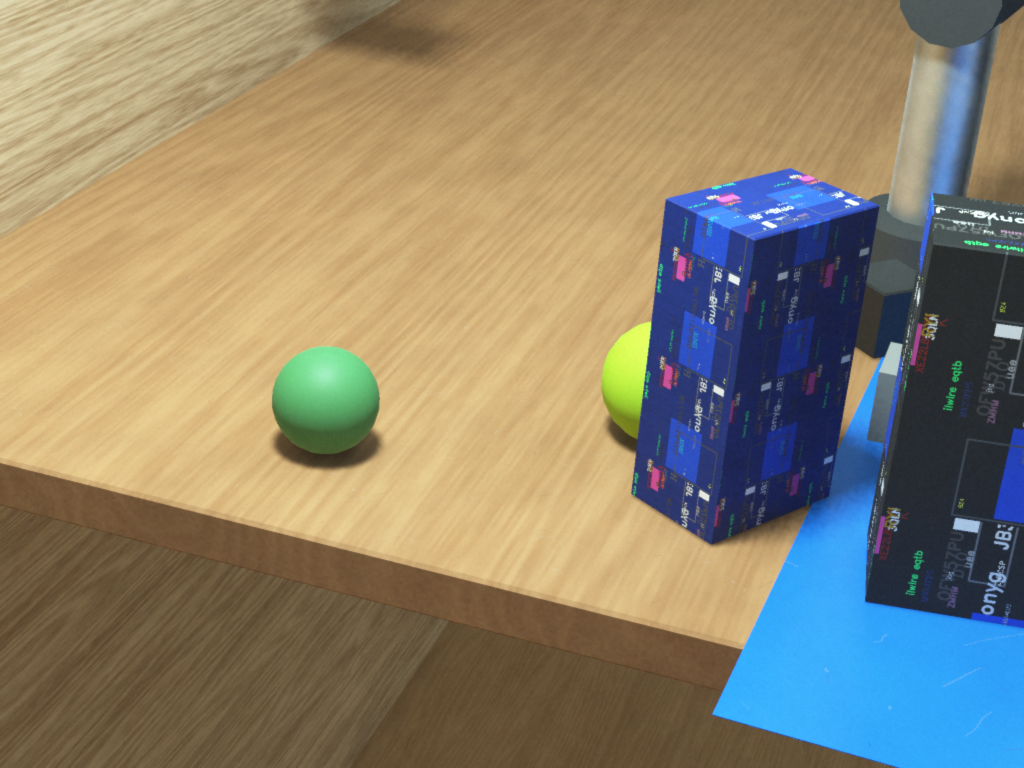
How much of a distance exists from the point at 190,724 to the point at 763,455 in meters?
0.921

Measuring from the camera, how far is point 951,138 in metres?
1.215

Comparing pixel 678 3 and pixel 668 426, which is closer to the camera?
pixel 668 426

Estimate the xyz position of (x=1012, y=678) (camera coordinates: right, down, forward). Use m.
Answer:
(0.231, 0.136, 0.831)

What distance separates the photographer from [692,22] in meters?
1.809

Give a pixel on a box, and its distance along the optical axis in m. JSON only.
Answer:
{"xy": [750, 350], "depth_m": 0.872}

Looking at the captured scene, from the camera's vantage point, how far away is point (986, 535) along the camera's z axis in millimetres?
850

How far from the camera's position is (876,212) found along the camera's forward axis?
89.3 centimetres

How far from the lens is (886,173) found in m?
1.444

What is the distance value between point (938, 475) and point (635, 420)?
0.193 meters

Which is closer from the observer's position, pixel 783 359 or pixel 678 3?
pixel 783 359

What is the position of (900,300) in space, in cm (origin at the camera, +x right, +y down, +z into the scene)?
(24.1, -5.2, 111.7)

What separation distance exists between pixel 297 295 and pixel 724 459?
368mm

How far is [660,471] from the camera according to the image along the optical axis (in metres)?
0.933

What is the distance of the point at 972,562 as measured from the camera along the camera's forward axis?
858 mm

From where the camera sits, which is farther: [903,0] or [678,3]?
[678,3]

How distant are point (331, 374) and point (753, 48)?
3.019 feet

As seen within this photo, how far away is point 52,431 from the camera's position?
97.3cm
